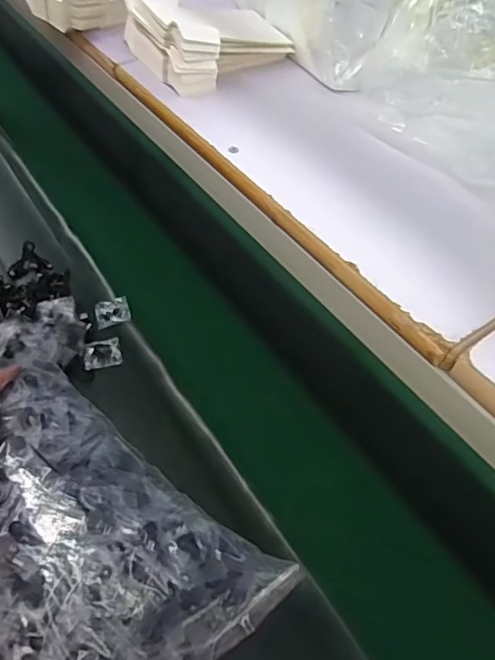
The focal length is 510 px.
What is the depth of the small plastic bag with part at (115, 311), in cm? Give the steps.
Edge pixels: (95, 318), (130, 309)
True size: about 6.1 cm
Size in pixels = sqrt((130 - 95)^2 + (318 - 309)^2) = 36 px
Depth = focal length * true size / size in pixels = 510 * 6.1 / 36 = 86.4 cm
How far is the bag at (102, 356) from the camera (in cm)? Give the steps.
Edge pixels: (82, 360), (121, 352)
True size: about 6.2 cm
Size in pixels = sqrt((121 - 82)^2 + (360 - 352)^2) = 40 px
Depth = focal length * true size / size in pixels = 510 * 6.2 / 40 = 79.0 cm
